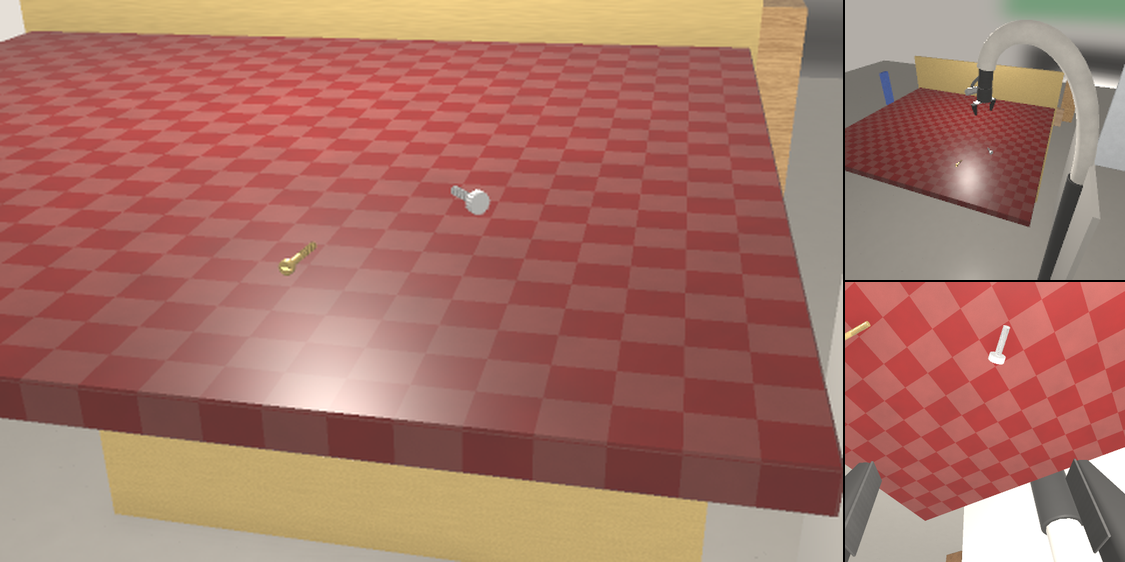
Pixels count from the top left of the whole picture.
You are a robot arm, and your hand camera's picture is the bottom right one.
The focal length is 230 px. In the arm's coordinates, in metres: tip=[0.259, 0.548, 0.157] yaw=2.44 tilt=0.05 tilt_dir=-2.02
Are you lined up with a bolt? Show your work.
Bolt: pixel (997, 354)
Where the gripper would land: (974, 327)
Gap right in the image ~ 0.026 m
Gap up in the image ~ -0.026 m
Image right, in the arm's axes = (cos(yaw), sin(yaw)) = (cos(2.44), sin(2.44)) = (-0.764, 0.645)
Image up, in the arm's axes = (-sin(yaw), cos(yaw)) = (-0.645, -0.764)
Move = gap right * image right + gap up * image up = 0.026 * (-0.764, 0.645) + (-0.026) * (-0.645, -0.764) = (-0.003, 0.037) m
Target = tip + move = (0.259, 0.548) + (-0.003, 0.037) = (0.256, 0.585) m
Length of the move = sqrt((-0.003)**2 + 0.037**2) = 0.037 m
Lined up (within 0.02 m)? 0.037 >= 0.02, so no
